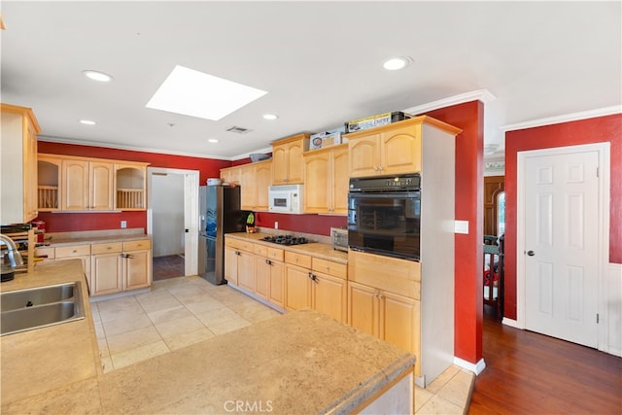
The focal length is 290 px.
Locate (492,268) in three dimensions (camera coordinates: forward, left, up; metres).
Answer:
(3.97, -2.46, -0.83)

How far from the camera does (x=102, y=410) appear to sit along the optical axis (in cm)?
73

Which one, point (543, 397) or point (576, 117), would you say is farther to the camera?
point (576, 117)

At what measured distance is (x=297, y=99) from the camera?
2639mm

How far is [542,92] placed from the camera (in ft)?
7.91

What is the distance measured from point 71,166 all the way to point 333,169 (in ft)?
12.4

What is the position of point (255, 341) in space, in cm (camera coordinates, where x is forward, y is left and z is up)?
(110, 21, -51)

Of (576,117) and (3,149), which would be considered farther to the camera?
(576,117)

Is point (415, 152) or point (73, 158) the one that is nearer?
point (415, 152)

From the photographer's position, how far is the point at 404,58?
187 cm

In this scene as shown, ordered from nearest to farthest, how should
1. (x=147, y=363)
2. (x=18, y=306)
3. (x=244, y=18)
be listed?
(x=147, y=363) < (x=244, y=18) < (x=18, y=306)

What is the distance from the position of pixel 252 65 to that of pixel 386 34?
0.90 m

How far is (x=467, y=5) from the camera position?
1.37 meters

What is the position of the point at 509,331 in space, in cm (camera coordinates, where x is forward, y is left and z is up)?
(334, -227, -142)

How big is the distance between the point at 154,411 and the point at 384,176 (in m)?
2.14

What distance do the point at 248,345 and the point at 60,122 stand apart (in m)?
3.89

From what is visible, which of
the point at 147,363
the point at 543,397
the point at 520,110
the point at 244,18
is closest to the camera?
the point at 147,363

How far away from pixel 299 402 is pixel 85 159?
493 centimetres

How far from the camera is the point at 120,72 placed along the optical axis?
210cm

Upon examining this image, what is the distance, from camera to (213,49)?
1774mm

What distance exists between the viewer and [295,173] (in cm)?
395

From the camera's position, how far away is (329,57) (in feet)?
6.14

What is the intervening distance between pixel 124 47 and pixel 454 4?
1.83 meters
